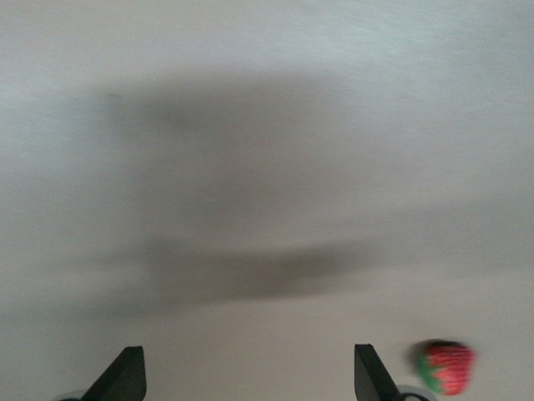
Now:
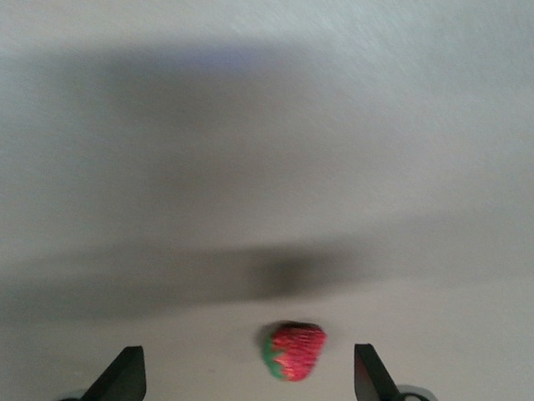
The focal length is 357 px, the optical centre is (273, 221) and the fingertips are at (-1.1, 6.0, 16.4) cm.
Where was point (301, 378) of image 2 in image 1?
[457, 392]
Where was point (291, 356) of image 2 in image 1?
[449, 372]
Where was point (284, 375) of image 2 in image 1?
[442, 390]
